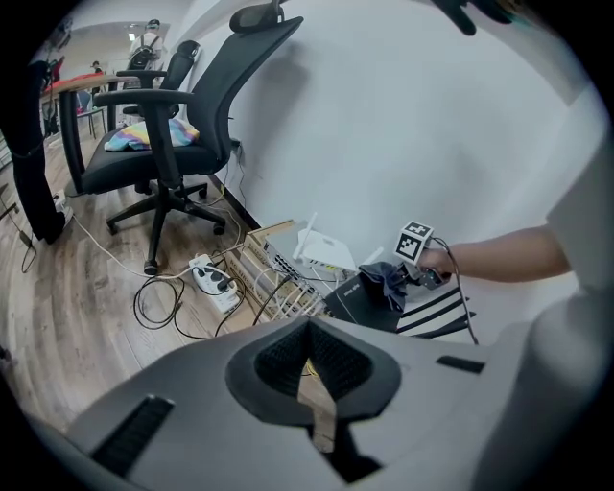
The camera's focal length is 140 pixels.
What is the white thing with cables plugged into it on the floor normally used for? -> Supplying power to several devices
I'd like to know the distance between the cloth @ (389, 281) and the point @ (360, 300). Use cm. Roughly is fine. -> 13
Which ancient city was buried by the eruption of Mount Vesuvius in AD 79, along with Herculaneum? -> Pompeii
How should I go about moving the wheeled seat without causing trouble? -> Roll it slowly and keep its casters clear of the loose cables on the floor.
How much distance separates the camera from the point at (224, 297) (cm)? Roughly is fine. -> 44
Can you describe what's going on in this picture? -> A wide, fisheye-like view shows an indoor room with a wood-look floor, pale walls and a black swivel chair on the left. Cables, a power strip and other items sit on the floor near the wall, where an arm reaches in from the right holding a device with a black-and-white square marker. People can be seen in the background at the upper left.
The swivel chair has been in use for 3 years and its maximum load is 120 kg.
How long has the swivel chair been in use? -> 3 years
